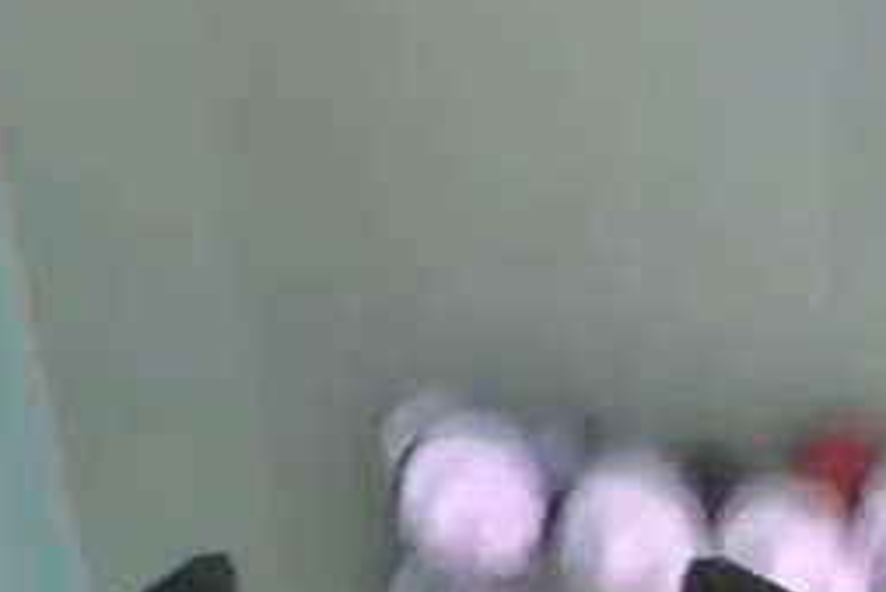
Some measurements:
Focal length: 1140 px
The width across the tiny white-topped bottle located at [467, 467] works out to two centimetres.
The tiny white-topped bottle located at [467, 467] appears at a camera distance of fifteen centimetres.
